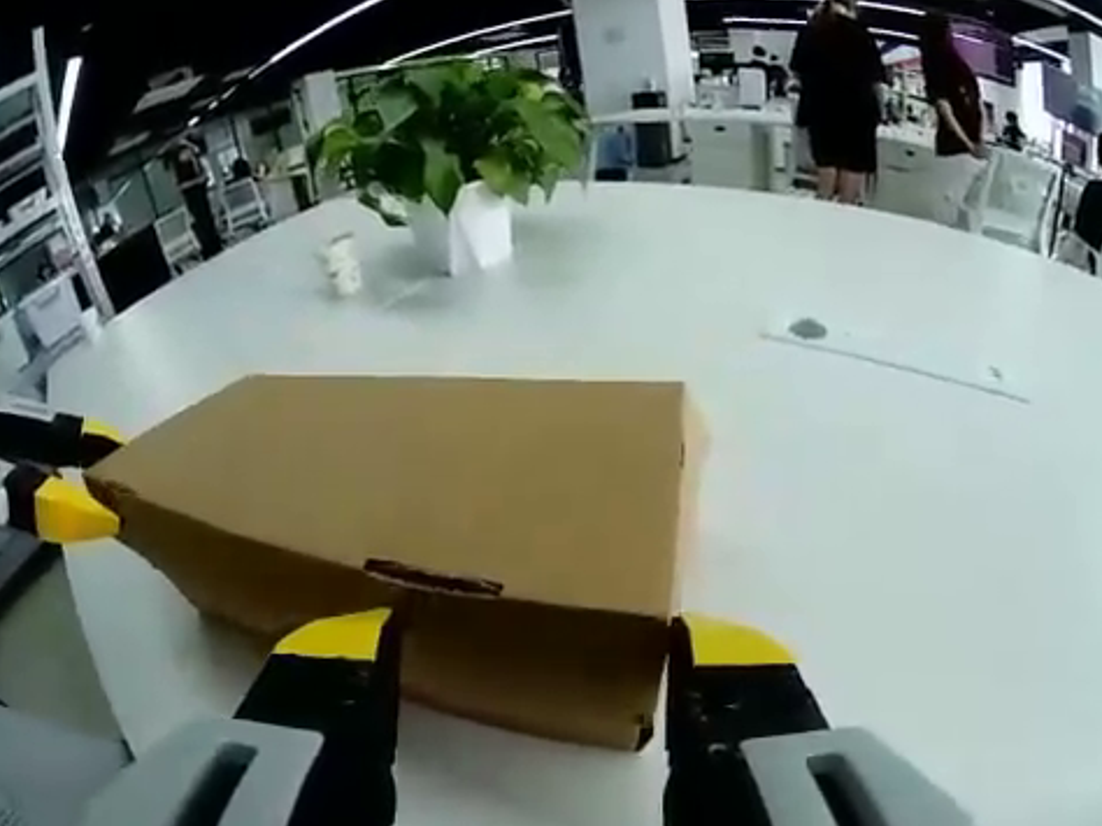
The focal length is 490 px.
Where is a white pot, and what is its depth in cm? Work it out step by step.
Location: (482, 231)
Edges: (419, 247), (511, 214)
Span in the image = √((511 - 419)² + (247 - 214)²) = 98 px
True span ≈ 13.8 cm
Distance from the camera = focal length · true span / span in the image = 490 · 13.8 / 98 = 69.0 cm
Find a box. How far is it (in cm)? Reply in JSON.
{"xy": [440, 475], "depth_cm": 16.4}
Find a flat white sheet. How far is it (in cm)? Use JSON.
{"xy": [891, 357], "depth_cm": 36.7}
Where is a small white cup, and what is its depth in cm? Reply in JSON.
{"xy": [338, 266], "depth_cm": 66.2}
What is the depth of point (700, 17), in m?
4.620
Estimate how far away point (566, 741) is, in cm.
17.6
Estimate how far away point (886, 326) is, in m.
0.409
